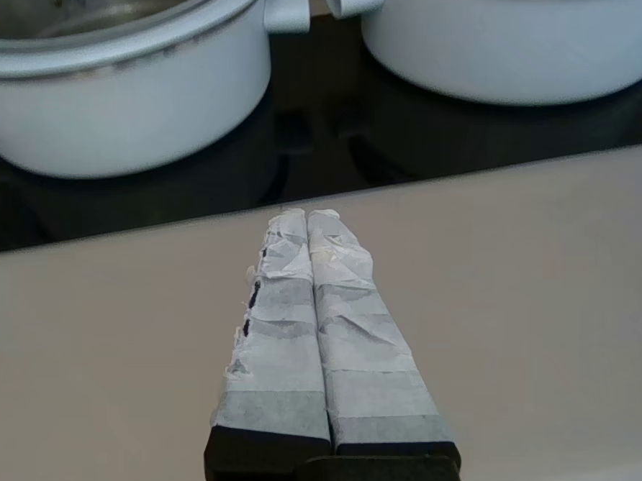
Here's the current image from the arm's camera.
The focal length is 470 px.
excess range of pixel (272, 114) relative to pixel (640, 227) (meters) ... 0.11
measured depth of pixel (341, 113) (meters) ... 0.49
Euclidean pixel (157, 193)–pixel (191, 376) (meters) ... 0.19
range delta pixel (157, 193) minus pixel (191, 376) (meters) ... 0.12
pixel (466, 181) range from camera (meters) ... 0.42
pixel (640, 227)–pixel (341, 113) distance (meters) ... 0.28
